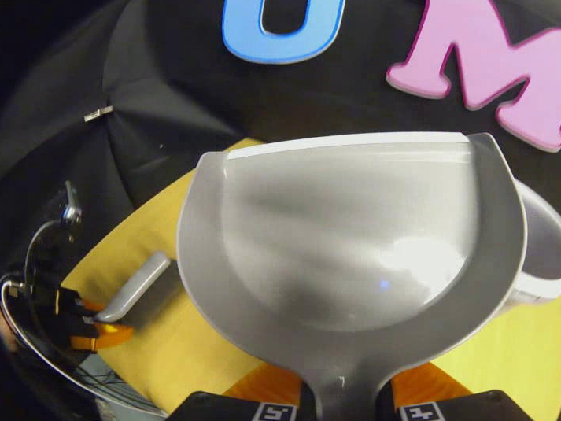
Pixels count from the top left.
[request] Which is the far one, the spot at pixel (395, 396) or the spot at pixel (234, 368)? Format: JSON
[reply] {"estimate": "spot at pixel (234, 368)"}
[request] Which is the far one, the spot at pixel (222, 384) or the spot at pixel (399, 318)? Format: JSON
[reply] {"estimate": "spot at pixel (222, 384)"}
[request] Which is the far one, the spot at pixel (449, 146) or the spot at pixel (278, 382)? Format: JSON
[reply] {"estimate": "spot at pixel (449, 146)"}
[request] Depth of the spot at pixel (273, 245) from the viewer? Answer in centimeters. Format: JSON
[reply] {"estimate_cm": 16}
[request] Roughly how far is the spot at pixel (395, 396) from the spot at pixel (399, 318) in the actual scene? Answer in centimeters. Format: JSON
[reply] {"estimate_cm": 6}
